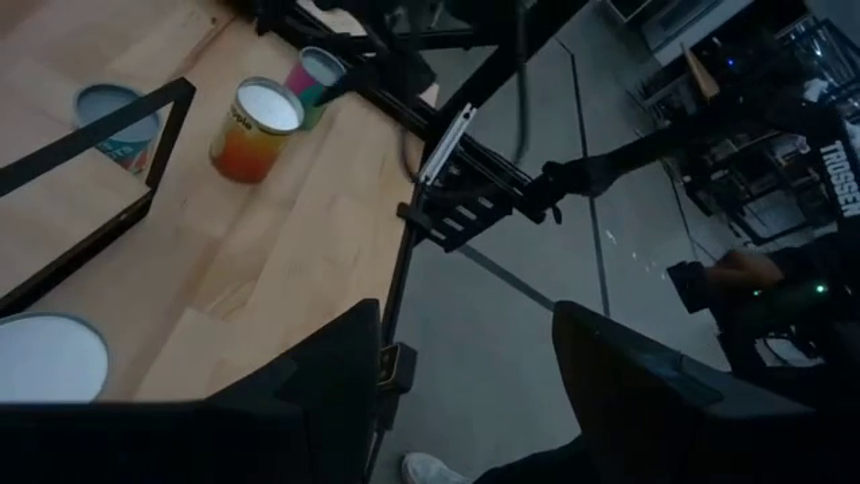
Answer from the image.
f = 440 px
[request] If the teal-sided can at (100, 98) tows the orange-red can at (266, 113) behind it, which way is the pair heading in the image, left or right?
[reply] left
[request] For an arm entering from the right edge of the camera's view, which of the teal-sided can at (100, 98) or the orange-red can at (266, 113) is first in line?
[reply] the orange-red can
